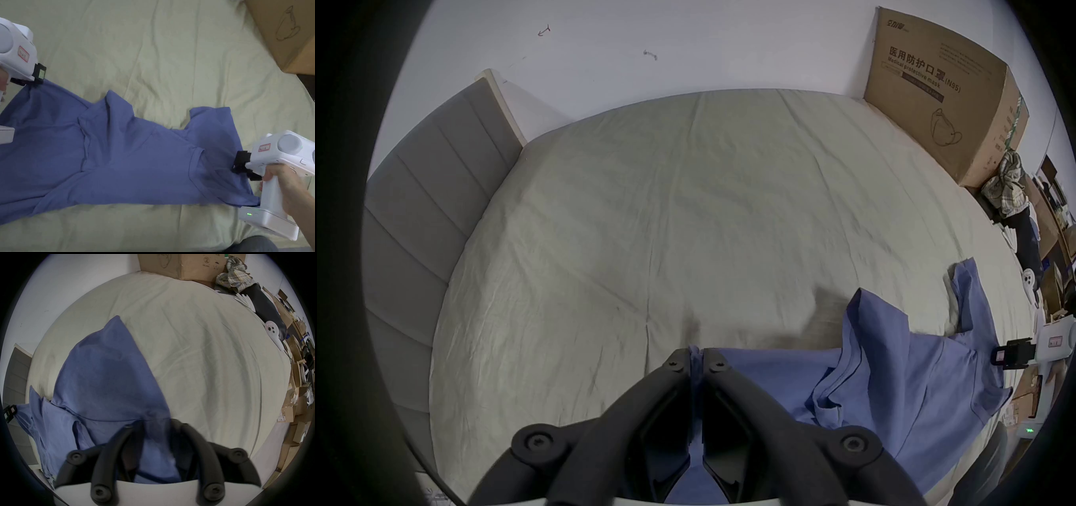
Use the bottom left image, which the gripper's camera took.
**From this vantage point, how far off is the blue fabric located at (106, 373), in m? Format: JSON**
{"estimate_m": 0.175}

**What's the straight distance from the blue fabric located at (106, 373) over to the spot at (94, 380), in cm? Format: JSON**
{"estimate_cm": 3.5}

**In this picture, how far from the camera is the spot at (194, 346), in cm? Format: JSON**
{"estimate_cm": 13.5}

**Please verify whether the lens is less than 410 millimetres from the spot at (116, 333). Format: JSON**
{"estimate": true}

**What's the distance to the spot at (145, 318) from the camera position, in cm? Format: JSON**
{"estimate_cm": 15.9}

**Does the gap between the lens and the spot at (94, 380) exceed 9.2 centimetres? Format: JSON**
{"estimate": true}

